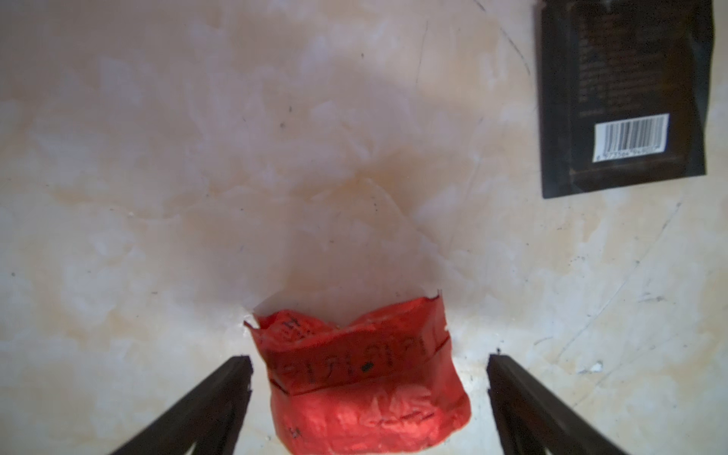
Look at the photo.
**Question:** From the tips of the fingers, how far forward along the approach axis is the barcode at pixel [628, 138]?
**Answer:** 0.061 meters

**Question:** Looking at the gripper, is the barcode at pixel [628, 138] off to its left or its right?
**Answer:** Right

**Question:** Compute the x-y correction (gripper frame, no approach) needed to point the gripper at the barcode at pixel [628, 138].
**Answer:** Right: 0.122 meters and up: 0.068 meters

